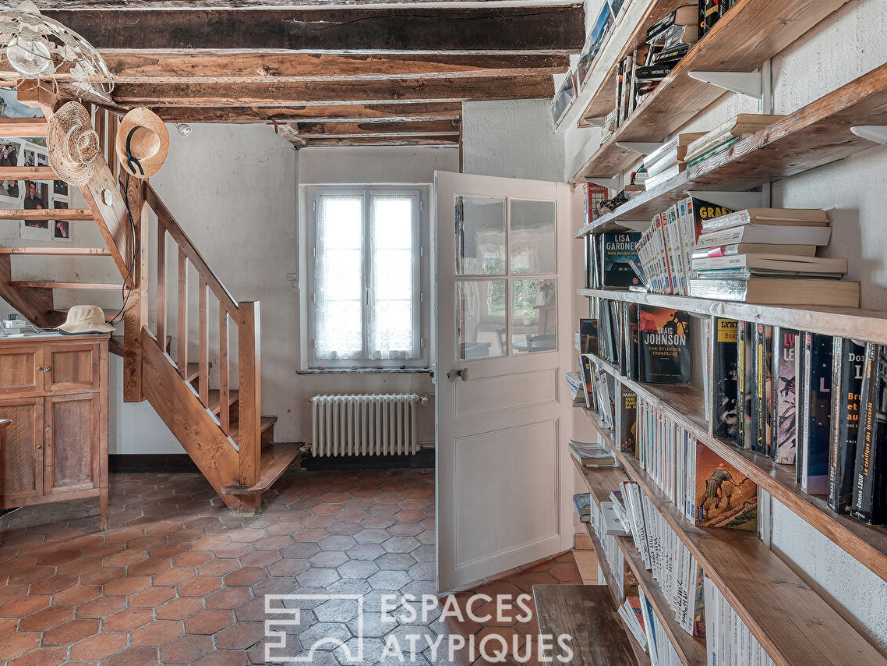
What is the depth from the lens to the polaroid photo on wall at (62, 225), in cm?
447.3
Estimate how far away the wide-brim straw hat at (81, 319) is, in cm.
361.7
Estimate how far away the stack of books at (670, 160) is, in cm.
135.3
